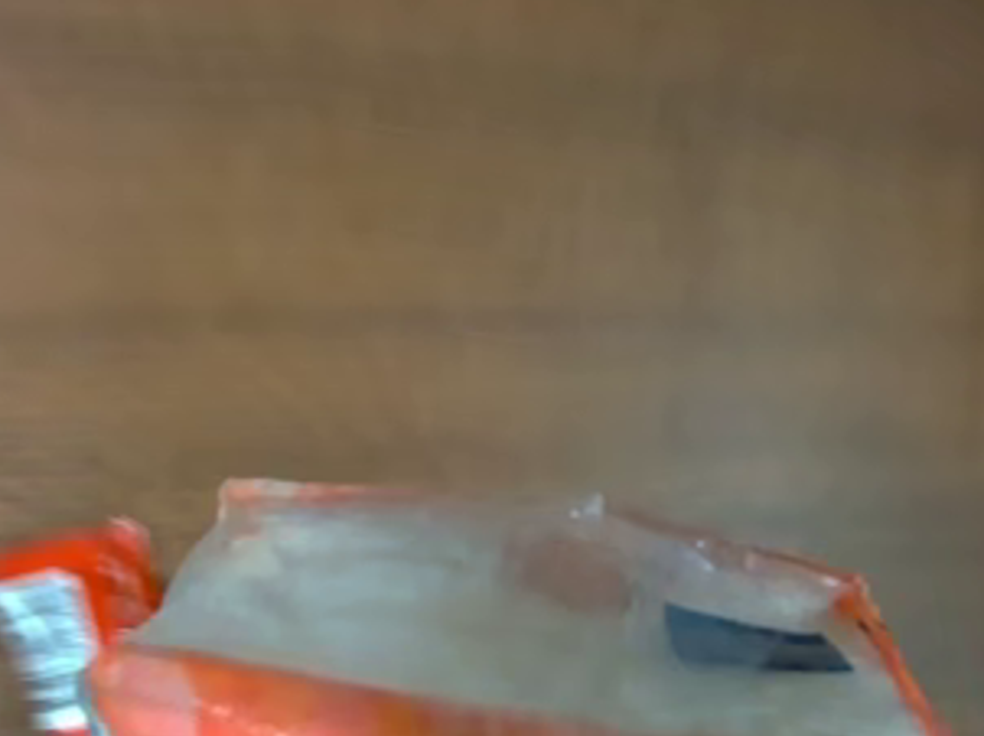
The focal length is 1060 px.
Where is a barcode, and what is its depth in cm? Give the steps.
Pixel: (40, 600)
Edge pixels: (9, 652), (89, 614)
Apparent size = √((89 − 9)² + (652 − 614)²) = 89 px
Real size ≈ 1.9 cm
Distance from the camera = focal length × real size ÷ apparent size = 1060 × 1.9 ÷ 89 = 22.6 cm
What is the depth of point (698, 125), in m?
0.29
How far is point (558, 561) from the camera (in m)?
0.08
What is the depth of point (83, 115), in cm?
23.0
